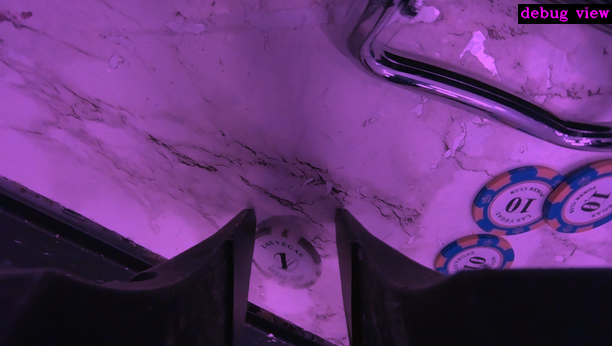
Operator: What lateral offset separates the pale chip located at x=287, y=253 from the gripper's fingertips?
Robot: left 0.5 centimetres
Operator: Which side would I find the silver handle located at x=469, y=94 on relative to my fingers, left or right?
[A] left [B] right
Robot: [B]
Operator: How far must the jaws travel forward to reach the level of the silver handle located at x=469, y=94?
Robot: 0.5 centimetres
